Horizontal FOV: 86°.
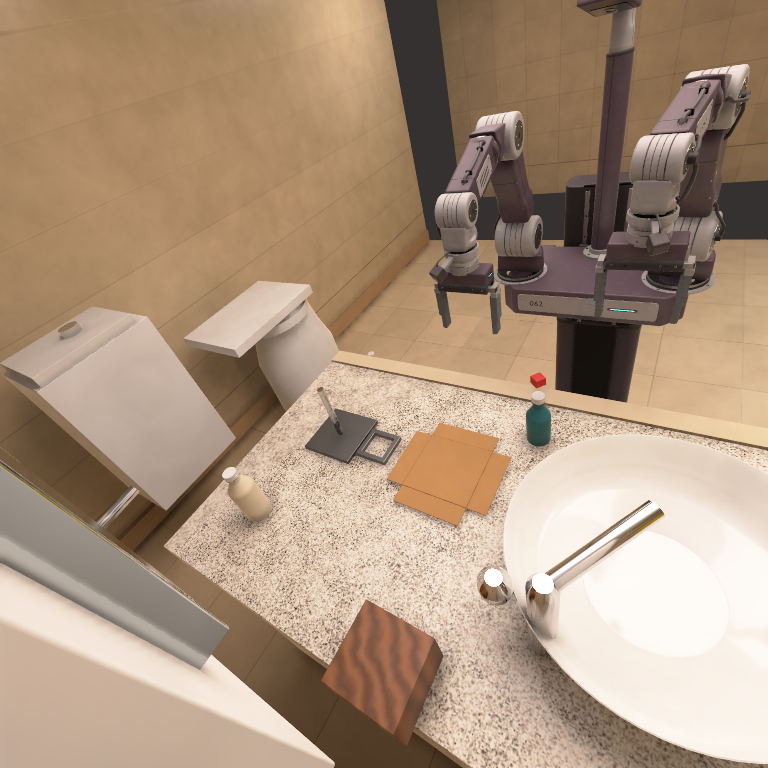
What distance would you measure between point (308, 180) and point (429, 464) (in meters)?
2.464

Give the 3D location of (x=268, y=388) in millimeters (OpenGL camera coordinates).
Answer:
(-804, -31, -2861)

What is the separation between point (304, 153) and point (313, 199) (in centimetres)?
28.7

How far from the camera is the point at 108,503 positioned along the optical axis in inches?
83.74

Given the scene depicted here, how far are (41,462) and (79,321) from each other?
727 mm

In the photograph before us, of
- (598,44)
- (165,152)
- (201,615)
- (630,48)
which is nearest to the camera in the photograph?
(201,615)

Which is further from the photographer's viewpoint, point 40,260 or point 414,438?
point 40,260

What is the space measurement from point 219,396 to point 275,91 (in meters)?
1.893

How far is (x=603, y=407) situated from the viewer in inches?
43.27

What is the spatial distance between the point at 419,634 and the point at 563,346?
3.619 feet

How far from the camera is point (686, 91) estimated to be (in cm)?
63.0

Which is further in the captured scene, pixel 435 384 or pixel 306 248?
pixel 306 248

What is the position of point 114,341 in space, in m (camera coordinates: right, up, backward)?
(-0.993, 0.157, -1.515)

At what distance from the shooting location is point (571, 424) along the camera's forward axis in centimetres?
109.6

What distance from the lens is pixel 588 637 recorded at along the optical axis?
72.2 centimetres

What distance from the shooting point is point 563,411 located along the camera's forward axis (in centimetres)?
113.5

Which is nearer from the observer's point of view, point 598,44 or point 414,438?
point 414,438

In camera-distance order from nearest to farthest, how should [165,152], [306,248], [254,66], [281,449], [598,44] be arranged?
[281,449], [165,152], [254,66], [306,248], [598,44]

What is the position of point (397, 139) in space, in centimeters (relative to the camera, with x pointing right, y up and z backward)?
(11.8, 213.7, -359.3)

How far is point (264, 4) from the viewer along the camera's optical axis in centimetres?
233.5

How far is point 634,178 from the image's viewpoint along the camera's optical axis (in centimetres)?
60.6

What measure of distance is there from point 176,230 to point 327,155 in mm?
1334

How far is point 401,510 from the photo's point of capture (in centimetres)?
103.2
